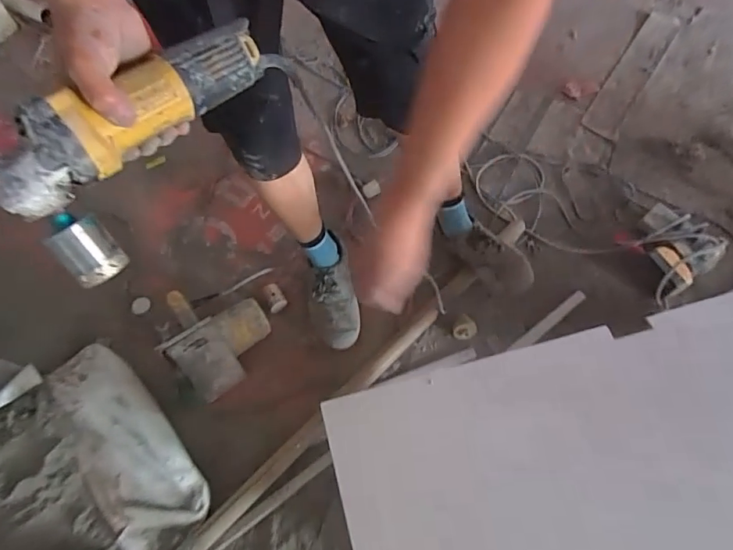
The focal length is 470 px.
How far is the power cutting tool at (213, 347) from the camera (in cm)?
95.3
